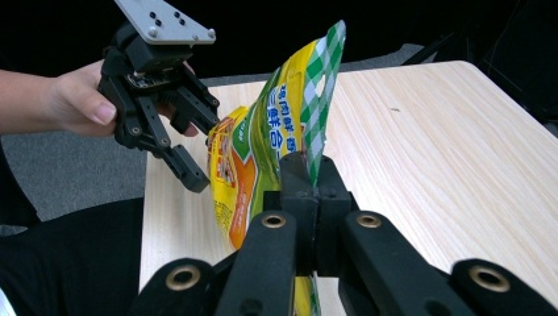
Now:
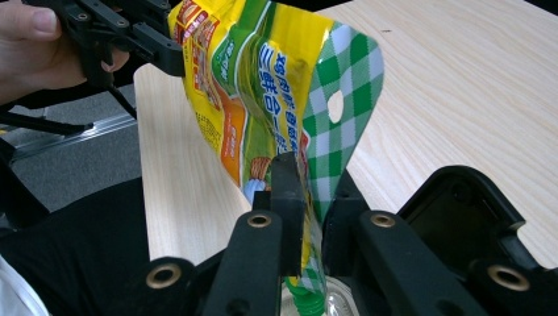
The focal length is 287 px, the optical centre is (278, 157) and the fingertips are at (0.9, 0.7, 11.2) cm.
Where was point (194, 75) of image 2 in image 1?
[217, 165]
